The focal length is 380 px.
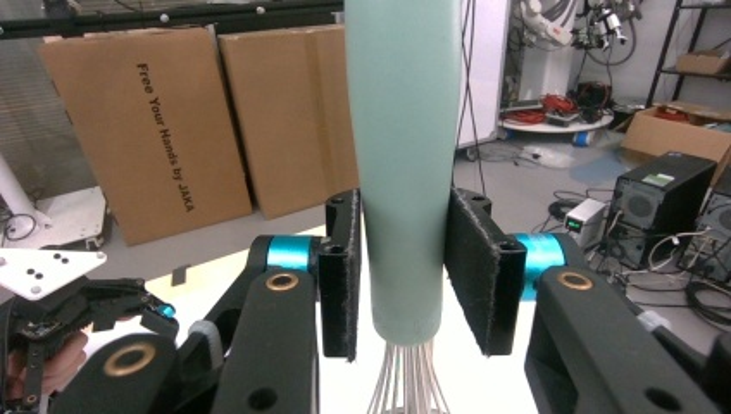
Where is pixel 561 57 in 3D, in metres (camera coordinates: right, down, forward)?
(1.359, -1.031, 2.581)

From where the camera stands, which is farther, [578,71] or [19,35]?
[578,71]

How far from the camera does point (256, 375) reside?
0.048 metres

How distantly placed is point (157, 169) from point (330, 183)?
859mm

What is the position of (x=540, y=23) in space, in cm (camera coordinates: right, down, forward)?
(111.2, -116.2, 236.0)

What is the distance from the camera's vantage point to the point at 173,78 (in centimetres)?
163.5

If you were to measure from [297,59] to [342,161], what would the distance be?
1.911ft

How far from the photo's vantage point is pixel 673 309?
127.1 centimetres

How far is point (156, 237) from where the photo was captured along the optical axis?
1882mm

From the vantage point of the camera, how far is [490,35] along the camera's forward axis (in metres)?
2.373

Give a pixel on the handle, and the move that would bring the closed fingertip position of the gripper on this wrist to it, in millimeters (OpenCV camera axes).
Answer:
(406, 173), offset (1, -14, -26)

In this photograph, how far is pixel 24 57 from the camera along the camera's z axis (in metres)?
2.153

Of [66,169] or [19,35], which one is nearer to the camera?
[19,35]

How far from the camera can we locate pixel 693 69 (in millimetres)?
2246

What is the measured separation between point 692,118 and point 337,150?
200.3 centimetres

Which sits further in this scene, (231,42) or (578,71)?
(578,71)

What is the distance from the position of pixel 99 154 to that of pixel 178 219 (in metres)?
0.458

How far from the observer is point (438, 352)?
0.420 metres
